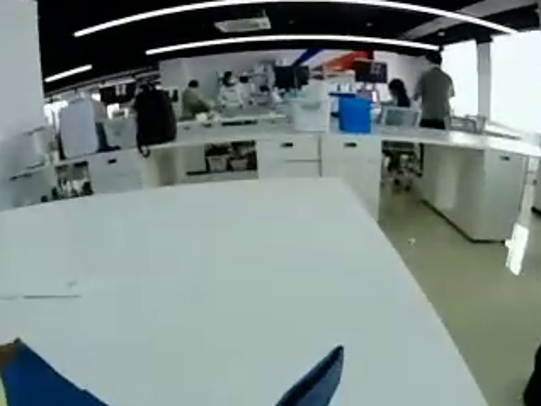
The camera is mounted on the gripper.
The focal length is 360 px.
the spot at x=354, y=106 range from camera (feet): 7.8
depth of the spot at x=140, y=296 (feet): 1.4
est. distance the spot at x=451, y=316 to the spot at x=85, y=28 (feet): 18.4
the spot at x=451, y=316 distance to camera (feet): 5.3
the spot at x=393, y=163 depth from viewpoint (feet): 12.6
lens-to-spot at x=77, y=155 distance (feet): 7.6
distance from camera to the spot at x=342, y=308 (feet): 1.3
